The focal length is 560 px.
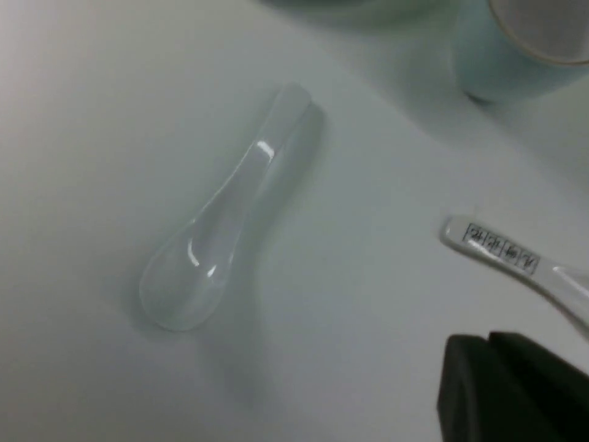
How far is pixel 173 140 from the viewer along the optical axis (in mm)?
310

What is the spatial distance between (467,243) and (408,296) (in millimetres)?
43

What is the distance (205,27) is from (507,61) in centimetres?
16.7

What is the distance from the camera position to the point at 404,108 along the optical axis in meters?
0.324

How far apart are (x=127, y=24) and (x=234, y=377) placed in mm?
207

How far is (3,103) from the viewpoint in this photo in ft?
1.009

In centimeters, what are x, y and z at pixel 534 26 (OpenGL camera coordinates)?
(11.0, 9.0, -26.1)

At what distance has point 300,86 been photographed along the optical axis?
1.054ft

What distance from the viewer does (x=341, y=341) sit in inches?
11.70

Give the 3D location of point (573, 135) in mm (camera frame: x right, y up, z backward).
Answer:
(161, 49, -328)

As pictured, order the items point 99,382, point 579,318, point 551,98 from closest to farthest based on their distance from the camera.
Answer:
1. point 99,382
2. point 579,318
3. point 551,98

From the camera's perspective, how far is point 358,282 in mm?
304

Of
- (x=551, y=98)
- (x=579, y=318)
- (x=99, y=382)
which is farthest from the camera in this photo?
(x=551, y=98)

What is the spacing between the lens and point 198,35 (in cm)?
32.3

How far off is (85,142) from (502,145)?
0.235m

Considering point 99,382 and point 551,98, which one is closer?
point 99,382

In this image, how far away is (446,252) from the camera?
0.310 metres

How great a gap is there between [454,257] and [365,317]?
0.199 feet

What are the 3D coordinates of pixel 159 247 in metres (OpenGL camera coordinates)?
(-0.073, -0.014, -0.299)

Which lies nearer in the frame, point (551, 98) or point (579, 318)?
point (579, 318)

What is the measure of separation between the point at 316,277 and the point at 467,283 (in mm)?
83

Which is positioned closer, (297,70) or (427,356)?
(427,356)

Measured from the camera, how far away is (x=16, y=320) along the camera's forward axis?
11.28 inches
